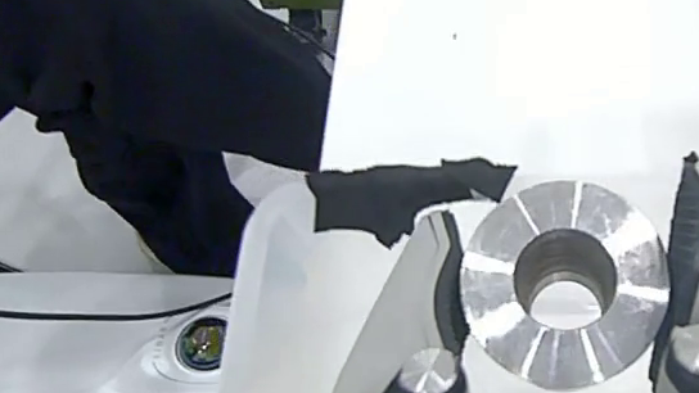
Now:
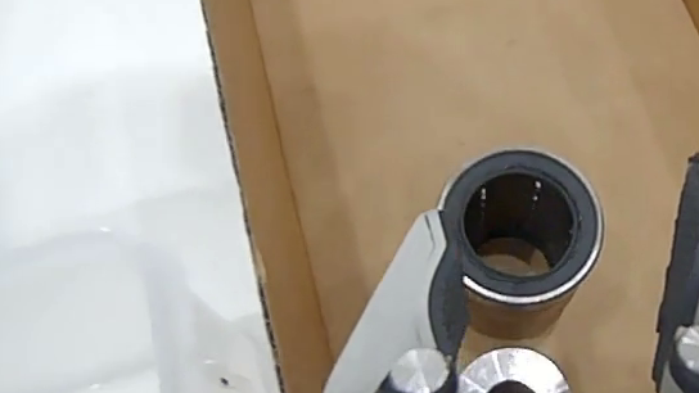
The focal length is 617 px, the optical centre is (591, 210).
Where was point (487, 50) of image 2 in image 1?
out of view
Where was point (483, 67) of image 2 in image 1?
out of view
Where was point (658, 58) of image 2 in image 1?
out of view
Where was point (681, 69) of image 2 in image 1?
out of view
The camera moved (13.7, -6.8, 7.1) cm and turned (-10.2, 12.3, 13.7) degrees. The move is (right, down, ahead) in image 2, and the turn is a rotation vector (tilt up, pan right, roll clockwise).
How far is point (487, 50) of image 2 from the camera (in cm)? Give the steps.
Same point in image 1: out of view, so can't triangulate
Depth by eye: about 28.3 cm
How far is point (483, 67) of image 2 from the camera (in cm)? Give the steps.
Same point in image 1: out of view, so can't triangulate
Depth by eye: about 28.0 cm
